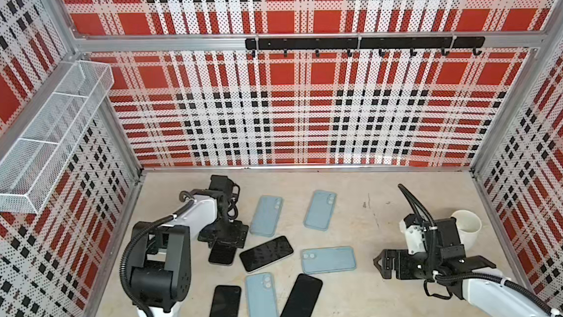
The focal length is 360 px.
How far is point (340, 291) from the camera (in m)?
0.960
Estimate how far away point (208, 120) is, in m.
1.137
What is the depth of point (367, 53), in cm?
96.4
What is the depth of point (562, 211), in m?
0.888
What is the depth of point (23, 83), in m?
0.764
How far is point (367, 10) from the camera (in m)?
0.871
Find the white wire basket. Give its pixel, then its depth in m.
(87, 96), 0.807 m
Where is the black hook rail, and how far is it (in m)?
(446, 44), 0.896 m
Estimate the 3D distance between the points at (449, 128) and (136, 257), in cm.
100.8
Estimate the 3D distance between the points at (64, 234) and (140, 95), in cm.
43.9
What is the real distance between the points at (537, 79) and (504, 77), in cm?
7.9
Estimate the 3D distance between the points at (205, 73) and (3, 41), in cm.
44.0
